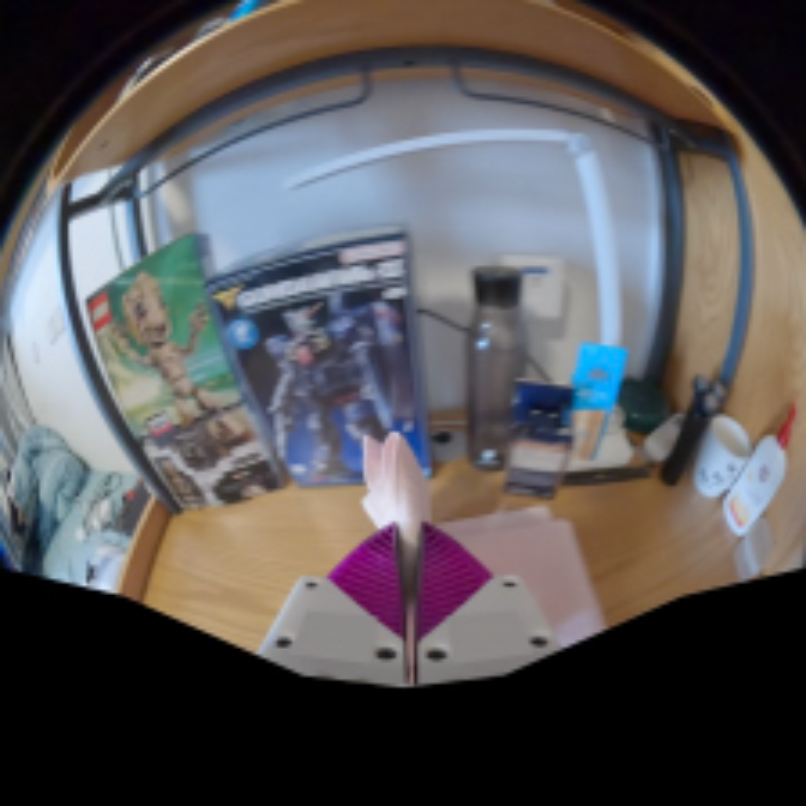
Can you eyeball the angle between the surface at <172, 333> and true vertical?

approx. 5°

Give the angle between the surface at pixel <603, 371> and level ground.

approx. 90°

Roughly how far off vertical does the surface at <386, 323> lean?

approx. 4°

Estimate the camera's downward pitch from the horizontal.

approx. 36°

